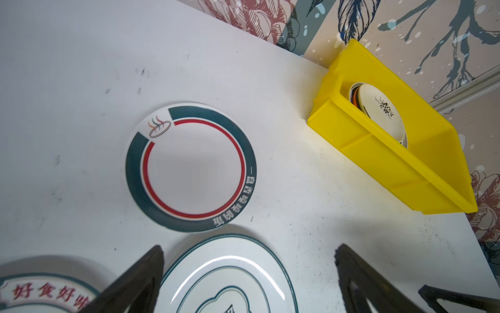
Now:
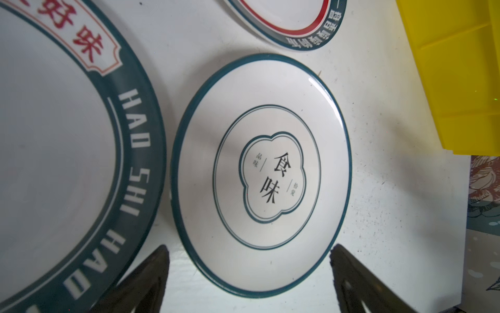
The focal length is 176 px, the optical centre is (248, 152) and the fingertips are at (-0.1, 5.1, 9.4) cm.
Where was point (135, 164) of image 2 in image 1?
out of view
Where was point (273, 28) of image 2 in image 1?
[202, 217]
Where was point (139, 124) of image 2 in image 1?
out of view
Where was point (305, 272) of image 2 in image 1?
out of view
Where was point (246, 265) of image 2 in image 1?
out of view
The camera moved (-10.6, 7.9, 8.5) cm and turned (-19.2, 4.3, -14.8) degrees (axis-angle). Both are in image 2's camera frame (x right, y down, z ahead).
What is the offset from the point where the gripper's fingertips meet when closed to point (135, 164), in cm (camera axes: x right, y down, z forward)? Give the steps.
Same point in image 1: out of view, so can't triangulate
Depth by eye ≈ 10.1 cm
Right of the camera = (x − centre x) × depth ÷ focal length = (135 − 248) × 10.1 ÷ 176 = -6.5 cm
Down from the camera = (y − centre y) × depth ÷ focal length = (164 − 152) × 10.1 ÷ 176 = 0.7 cm
From the fingertips = (right, down, depth) − fingertips = (-6.5, 0.7, 10.1) − (-0.1, 5.1, 9.4) = (-6.4, -4.4, 0.7) cm
Between the fingers? no
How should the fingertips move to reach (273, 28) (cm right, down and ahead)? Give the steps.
Same point in image 1: (202, 217)
Lens distortion: small, but non-square pixels can throw off triangulation
Depth by eye ≈ 15.1 cm
Right of the camera ≈ 2.1 cm
Down from the camera ≈ -10.0 cm
From the fingertips = (right, down, depth) − fingertips = (2.1, -10.0, 15.1) − (-0.1, 5.1, 9.4) = (2.2, -15.1, 5.7) cm
Between the fingers? no
